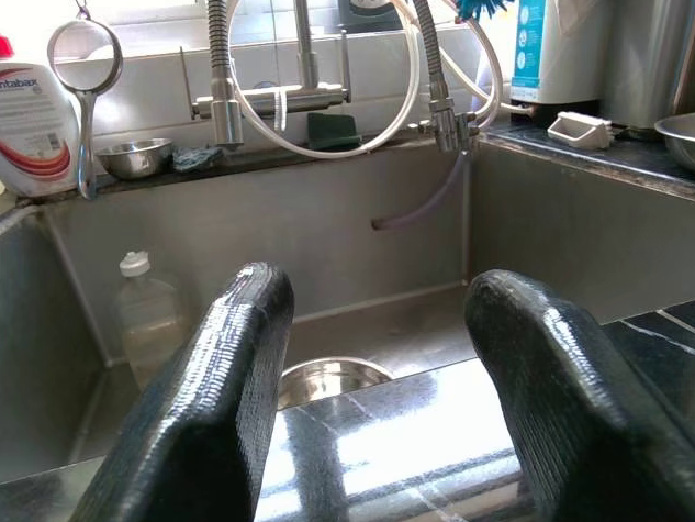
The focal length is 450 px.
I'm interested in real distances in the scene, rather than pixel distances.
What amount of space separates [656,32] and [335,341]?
0.483 m

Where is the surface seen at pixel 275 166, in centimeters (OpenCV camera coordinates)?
(-8.7, -11.4, 53.0)

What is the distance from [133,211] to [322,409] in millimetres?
452

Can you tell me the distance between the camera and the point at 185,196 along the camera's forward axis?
52.5cm

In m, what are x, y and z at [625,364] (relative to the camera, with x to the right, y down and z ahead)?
(0.039, 0.015, 0.061)

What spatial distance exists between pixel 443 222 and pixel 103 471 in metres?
0.601

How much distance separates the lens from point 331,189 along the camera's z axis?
569 mm

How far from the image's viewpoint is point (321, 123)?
57.9cm

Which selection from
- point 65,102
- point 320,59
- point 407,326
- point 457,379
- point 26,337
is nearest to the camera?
point 457,379

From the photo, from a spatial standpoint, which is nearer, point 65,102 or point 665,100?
point 665,100

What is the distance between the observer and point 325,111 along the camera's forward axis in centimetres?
58.1

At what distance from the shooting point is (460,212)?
2.053 ft

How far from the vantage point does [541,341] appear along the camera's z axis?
0.069m

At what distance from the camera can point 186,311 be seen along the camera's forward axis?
0.526 metres

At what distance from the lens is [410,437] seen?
134 mm

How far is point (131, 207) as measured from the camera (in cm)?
51.2

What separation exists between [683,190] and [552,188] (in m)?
0.136

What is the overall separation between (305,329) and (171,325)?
183 millimetres

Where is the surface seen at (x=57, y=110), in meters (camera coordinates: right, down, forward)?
(-0.307, -0.160, 0.465)

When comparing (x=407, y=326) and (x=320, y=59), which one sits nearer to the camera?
(x=320, y=59)

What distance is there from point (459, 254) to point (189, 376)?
0.621 meters

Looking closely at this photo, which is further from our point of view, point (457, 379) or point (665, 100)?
point (665, 100)

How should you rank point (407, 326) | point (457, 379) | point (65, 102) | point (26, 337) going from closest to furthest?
point (457, 379), point (26, 337), point (65, 102), point (407, 326)
